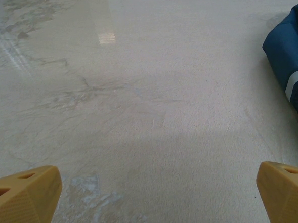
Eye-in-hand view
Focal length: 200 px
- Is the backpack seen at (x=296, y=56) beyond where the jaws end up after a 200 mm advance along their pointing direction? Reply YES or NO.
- NO.
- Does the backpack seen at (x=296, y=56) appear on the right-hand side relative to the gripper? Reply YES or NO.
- YES.
